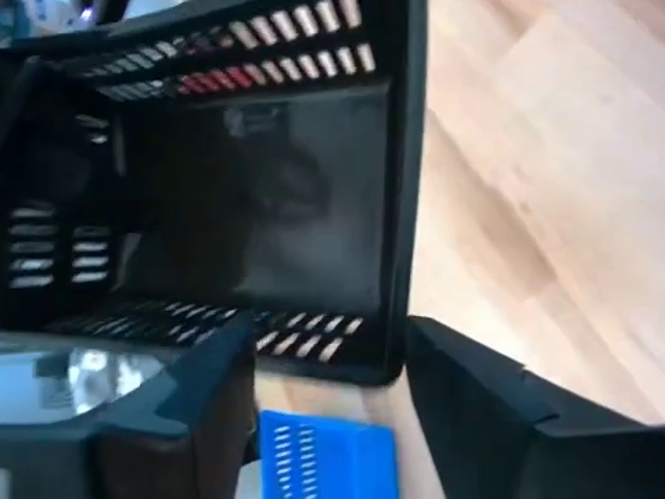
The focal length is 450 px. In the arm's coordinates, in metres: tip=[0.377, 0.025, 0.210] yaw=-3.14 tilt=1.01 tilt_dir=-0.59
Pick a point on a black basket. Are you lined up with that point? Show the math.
Black basket: at (256, 122)
Spot straight below the gripper: (630, 322)
Offset right in the image ≈ -0.065 m
Offset up in the image ≈ 0.081 m
Image right, in the arm's axes = (cos(yaw), sin(yaw)) = (cos(-3.14), sin(-3.14)) = (-1.000, -0.002)
Image up, in the arm's axes = (-sin(yaw), cos(yaw)) = (0.002, -1.000)
Move = offset right × image right + offset up × image up = -0.065 × (-1.000, -0.002) + 0.081 × (0.002, -1.000) = (0.065, -0.081) m
New position = tip + move = (0.377, 0.025) + (0.065, -0.081) = (0.442, -0.056) m
Distance to move = √(0.065² + (-0.081)²) = 0.104 m
Lined up (within 0.02 m)? 0.104 ≥ 0.02, so no
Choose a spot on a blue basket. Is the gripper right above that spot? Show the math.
Blue basket: at (327, 456)
Spot straight below the gripper: (630, 322)
Offset right in the image ≈ -0.234 m
Offset up in the image ≈ -0.122 m
Image right, in the arm's axes = (cos(yaw), sin(yaw)) = (cos(-3.14), sin(-3.14)) = (-1.000, -0.002)
Image up, in the arm's axes = (-sin(yaw), cos(yaw)) = (0.002, -1.000)
Move = offset right × image right + offset up × image up = -0.234 × (-1.000, -0.002) + (-0.122) × (0.002, -1.000) = (0.234, 0.122) m
New position = tip + move = (0.377, 0.025) + (0.234, 0.122) = (0.611, 0.147) m
Distance to move = √(0.234² + 0.122²) = 0.264 m
Lined up (within 0.02 m)? 0.264 ≥ 0.02, so no
